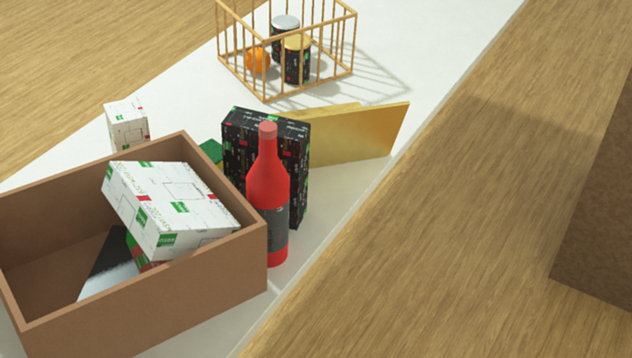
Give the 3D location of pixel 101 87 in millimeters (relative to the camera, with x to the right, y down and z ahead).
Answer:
(-913, -389, 2991)

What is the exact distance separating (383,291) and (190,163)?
105.9 centimetres

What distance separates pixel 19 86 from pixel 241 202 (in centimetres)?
215.2

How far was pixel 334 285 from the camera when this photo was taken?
222.8 cm

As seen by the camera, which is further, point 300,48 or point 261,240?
point 300,48

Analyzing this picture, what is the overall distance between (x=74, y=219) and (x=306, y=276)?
107.1cm

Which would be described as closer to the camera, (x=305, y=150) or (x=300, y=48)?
(x=305, y=150)

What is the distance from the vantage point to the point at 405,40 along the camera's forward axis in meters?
1.956

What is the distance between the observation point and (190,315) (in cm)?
117.4

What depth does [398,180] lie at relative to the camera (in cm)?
262.4

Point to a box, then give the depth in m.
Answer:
[166, 207], 1.134 m

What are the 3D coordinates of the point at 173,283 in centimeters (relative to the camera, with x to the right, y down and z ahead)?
(-22.4, 16.3, 110.1)

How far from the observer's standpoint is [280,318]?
212.2cm

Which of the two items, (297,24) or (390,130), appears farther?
(297,24)

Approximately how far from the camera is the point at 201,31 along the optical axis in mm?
3380

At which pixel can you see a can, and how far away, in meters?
[294,60], 1.709 meters

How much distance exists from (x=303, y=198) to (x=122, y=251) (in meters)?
0.354

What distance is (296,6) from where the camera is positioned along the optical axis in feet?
6.821

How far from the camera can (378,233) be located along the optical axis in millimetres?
2408
